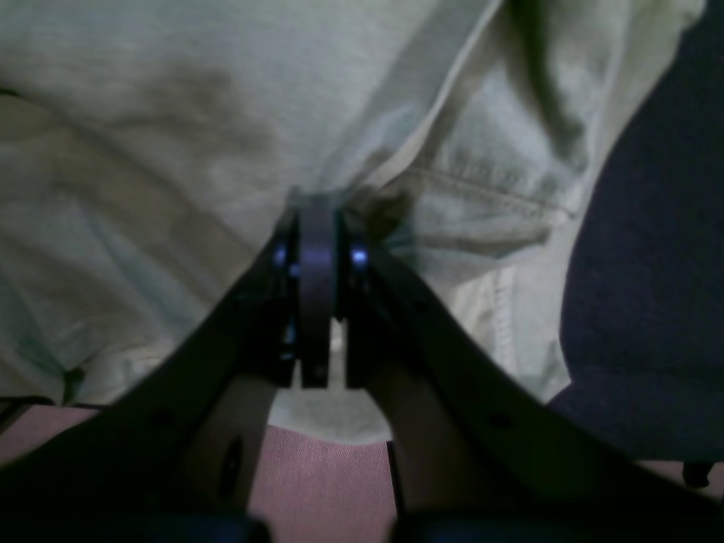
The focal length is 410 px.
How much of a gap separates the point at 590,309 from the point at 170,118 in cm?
18.0

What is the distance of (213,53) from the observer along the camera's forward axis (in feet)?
0.391

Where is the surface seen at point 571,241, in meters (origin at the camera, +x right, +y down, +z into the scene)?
(0.080, -0.012, 0.167)

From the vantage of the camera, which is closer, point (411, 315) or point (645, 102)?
point (411, 315)

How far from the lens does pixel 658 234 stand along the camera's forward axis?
17.4cm

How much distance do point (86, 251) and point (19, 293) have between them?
37 millimetres

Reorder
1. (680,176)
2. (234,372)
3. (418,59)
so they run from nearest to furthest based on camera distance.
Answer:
(234,372)
(418,59)
(680,176)

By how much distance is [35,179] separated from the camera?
13.9 centimetres

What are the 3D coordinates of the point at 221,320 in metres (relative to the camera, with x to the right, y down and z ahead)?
(-0.027, 0.009, 0.076)

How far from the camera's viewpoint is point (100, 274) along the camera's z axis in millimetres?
146

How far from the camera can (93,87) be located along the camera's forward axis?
0.120 metres

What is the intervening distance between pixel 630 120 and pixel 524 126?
0.202 feet

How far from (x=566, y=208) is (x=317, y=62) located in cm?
8.6

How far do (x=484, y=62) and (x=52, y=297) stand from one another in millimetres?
174

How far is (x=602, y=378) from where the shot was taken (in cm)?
19.7

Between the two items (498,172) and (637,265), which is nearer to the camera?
(498,172)

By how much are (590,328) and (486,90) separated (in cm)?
11.9

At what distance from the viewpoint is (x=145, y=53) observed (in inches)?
4.64

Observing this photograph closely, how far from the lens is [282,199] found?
0.129 m

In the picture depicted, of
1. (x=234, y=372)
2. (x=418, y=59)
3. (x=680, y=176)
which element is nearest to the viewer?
(x=234, y=372)

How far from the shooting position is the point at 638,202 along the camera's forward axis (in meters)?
0.169

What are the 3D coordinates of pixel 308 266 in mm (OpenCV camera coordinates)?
(-12, -1, 90)

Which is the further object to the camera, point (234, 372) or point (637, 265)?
point (637, 265)
